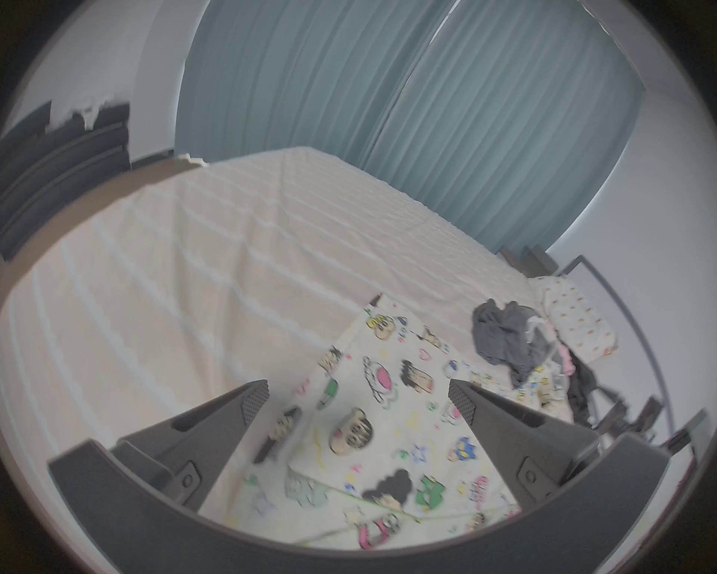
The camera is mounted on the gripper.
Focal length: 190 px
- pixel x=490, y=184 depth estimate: 1049 millimeters
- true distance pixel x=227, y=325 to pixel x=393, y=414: 216 millimeters
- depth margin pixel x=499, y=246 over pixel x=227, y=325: 1209 millimeters
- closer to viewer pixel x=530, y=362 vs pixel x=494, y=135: pixel x=530, y=362
